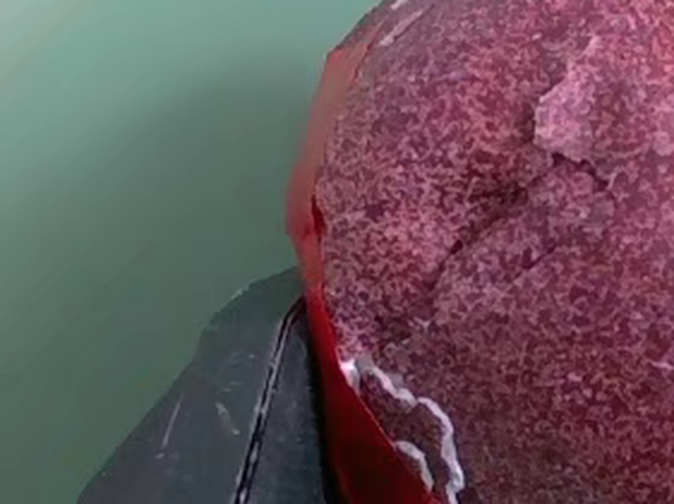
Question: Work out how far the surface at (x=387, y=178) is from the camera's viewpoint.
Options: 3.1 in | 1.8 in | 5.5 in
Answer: 3.1 in

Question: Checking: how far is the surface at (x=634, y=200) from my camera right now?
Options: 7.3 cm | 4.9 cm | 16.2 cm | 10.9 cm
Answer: 7.3 cm

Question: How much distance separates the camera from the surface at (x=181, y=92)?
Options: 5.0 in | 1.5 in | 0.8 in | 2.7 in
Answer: 5.0 in

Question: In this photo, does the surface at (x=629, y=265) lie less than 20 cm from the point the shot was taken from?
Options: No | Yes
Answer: Yes

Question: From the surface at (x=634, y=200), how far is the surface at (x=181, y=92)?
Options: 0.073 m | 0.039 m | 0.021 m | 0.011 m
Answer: 0.073 m

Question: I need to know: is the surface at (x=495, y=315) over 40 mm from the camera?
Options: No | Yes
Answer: Yes

